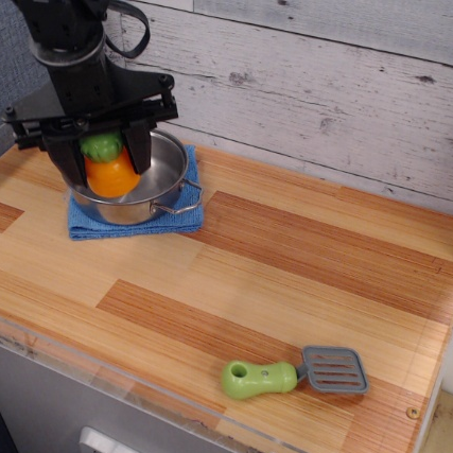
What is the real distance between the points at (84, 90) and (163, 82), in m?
0.049
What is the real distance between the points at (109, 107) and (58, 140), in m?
0.038
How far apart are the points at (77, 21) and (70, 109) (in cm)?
6.2
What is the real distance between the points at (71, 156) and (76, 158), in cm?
1.5
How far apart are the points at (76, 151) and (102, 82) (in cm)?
7.5
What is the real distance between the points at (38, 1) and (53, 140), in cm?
9.4
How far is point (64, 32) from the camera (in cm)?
32.3
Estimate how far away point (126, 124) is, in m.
0.390
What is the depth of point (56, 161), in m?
0.400
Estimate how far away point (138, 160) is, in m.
0.416
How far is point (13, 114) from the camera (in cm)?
37.8
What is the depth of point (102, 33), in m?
0.340
